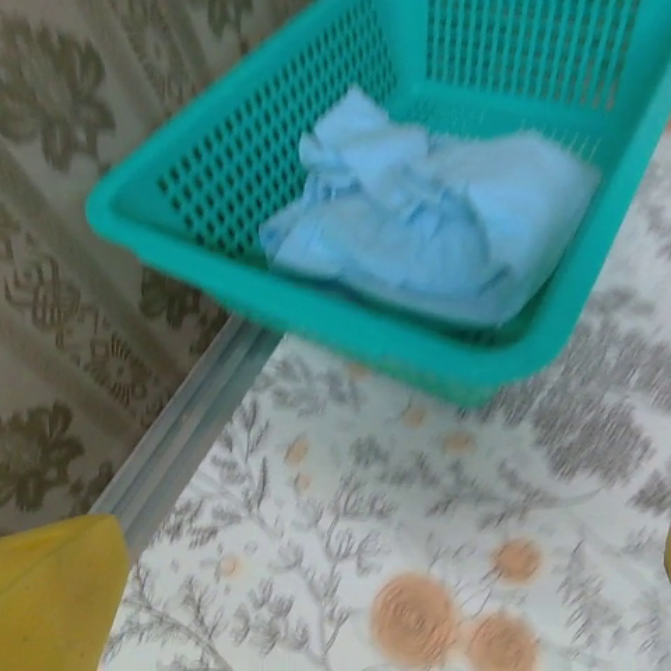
Question: how far to strafe and how far to raise or lower to aim at the teal basket at x=590, y=73
No need to be exact. Don't use digits.
Answer: Right: sixteen centimetres and up: seven centimetres

Question: How far past the fingertips, in the pointing direction, is the teal basket at x=590, y=73? No need to be exact. Don't use digits.
Answer: Forty centimetres

